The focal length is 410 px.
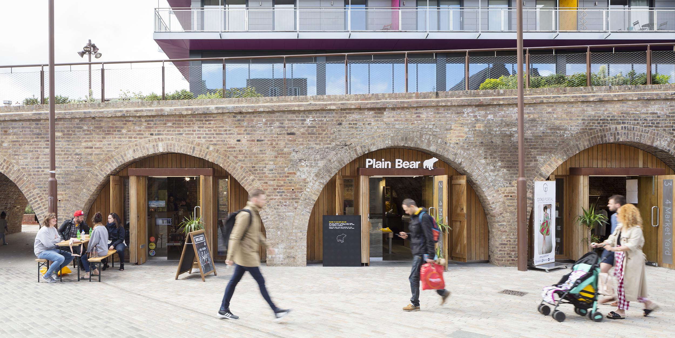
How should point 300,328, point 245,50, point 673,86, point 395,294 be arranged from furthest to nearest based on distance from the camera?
point 245,50
point 673,86
point 395,294
point 300,328

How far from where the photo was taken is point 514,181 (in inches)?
376

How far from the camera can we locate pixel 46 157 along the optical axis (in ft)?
32.6

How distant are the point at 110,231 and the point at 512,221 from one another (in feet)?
30.3

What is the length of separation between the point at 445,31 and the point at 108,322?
15723 mm

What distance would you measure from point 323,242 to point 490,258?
419 cm

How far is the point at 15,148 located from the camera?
32.6ft

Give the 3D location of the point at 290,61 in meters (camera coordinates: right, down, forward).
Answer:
(-1.26, -2.88, 10.92)

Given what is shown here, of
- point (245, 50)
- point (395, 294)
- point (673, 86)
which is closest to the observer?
point (395, 294)

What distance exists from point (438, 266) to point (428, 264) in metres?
0.20

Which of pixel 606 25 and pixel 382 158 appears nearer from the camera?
pixel 382 158

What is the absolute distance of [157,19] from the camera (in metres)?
16.3

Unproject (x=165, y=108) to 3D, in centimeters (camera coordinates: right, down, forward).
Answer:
(-409, -144, 969)

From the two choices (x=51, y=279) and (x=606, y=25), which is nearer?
(x=51, y=279)

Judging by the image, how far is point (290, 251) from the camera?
31.3ft

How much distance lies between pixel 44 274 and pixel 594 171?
12201 mm

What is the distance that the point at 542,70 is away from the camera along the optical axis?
10594 mm

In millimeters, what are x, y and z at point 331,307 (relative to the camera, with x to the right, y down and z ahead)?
(-95, 2054, 6082)

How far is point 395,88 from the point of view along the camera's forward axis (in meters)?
10.4

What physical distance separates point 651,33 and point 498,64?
10834 mm

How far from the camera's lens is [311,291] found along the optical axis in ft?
23.2

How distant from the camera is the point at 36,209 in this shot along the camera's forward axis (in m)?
9.87
